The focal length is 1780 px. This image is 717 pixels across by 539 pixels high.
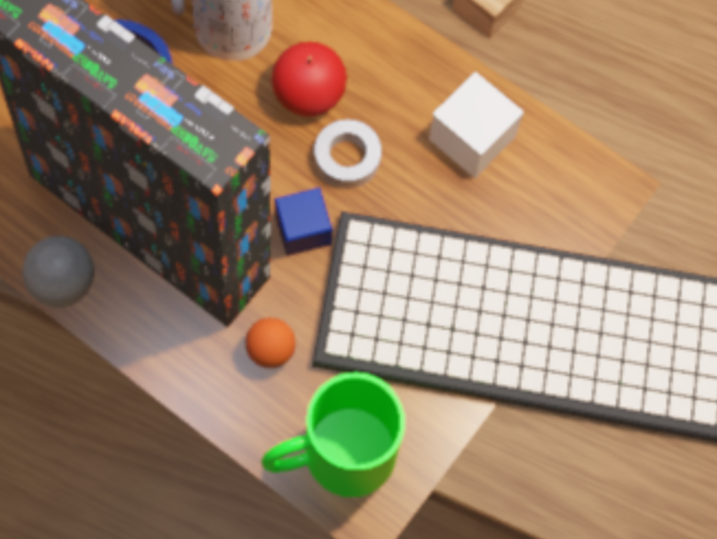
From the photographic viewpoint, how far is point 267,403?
1.398 metres

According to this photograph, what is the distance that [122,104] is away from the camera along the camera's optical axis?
3.846 feet

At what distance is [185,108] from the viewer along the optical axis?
1173mm

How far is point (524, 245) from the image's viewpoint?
4.715 feet

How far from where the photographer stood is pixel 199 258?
130.7 centimetres

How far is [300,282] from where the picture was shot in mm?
1433

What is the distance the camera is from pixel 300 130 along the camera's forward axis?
1.478 m

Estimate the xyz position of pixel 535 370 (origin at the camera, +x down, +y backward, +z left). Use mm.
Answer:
(77, -1399, -136)

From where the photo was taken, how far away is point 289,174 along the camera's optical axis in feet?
4.804

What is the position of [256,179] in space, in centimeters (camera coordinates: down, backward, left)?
(-6.1, -121.0, 7.0)

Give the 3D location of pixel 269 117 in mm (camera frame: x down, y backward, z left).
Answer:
(-126, -1481, 74)

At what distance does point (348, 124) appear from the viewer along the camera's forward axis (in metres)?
1.461
